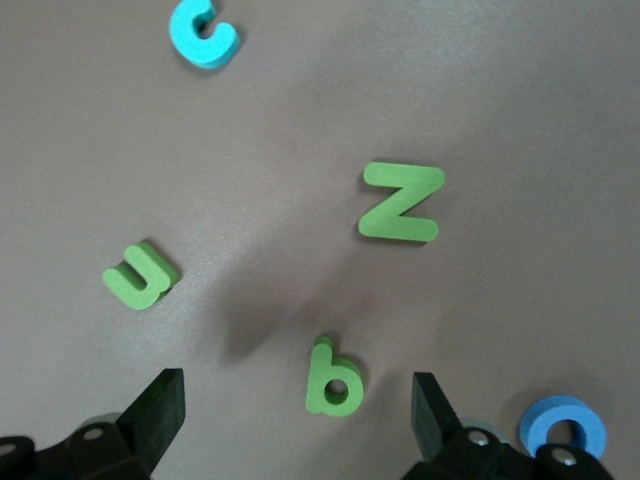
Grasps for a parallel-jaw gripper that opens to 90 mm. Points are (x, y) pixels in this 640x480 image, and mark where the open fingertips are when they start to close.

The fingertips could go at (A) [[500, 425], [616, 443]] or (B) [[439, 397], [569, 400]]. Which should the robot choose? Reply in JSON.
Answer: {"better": "A", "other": "finger_hits_object"}

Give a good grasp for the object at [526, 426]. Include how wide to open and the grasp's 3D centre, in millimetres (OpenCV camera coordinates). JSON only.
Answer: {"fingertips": [[495, 412], [626, 425]], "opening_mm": 57, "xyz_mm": [105, 77, 170]}

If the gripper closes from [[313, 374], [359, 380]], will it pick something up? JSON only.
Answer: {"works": false, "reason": "too_narrow"}

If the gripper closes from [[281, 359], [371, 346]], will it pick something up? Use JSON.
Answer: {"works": false, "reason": "slips"}

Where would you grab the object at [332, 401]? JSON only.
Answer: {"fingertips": [[284, 367], [389, 385]]}

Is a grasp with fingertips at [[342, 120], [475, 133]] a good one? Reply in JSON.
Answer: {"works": false, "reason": "misses"}

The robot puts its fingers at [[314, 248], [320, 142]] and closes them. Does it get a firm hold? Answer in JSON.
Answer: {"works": false, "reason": "misses"}

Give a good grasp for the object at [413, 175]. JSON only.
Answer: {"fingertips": [[334, 194], [463, 209]]}

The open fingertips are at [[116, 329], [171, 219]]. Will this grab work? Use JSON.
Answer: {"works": true}

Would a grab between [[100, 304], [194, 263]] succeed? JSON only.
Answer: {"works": true}

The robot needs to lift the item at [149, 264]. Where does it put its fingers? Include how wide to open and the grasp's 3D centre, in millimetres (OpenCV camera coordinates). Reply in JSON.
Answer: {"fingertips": [[102, 239], [182, 313]], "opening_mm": 46, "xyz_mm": [-78, 14, 168]}

